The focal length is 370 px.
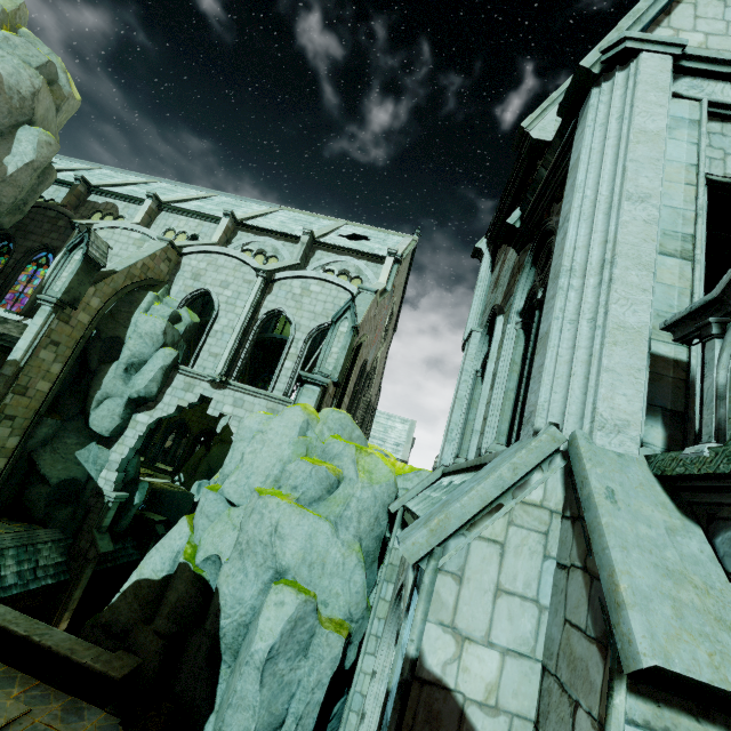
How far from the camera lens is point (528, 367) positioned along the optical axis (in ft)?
19.5

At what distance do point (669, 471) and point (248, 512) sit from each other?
9.60 meters

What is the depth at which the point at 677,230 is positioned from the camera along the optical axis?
159 inches

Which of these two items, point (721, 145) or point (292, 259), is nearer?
point (721, 145)

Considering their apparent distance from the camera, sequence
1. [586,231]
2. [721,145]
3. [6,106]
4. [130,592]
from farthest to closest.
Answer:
[6,106], [130,592], [721,145], [586,231]

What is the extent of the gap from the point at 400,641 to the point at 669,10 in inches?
366

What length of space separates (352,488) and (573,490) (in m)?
7.43

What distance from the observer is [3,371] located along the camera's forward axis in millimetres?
14156

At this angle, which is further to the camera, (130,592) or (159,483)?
(159,483)

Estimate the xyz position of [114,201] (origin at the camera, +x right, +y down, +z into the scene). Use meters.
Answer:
(-18.46, -12.07, 26.91)

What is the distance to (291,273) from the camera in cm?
2033

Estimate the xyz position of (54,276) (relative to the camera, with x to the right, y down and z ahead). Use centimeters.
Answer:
(-1307, -372, 1535)

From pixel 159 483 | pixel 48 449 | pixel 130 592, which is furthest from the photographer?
pixel 159 483

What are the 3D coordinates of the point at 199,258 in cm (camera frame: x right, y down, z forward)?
(-958, -615, 2106)

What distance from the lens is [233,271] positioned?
67.9 feet

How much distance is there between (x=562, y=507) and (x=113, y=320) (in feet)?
68.1

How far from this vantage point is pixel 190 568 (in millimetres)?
10320

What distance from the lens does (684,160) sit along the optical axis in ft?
14.2

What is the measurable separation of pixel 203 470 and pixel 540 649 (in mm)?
30982

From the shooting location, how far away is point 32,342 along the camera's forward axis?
47.8 feet

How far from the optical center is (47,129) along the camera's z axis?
20.8 meters

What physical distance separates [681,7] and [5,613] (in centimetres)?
1883

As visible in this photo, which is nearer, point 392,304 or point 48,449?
point 48,449
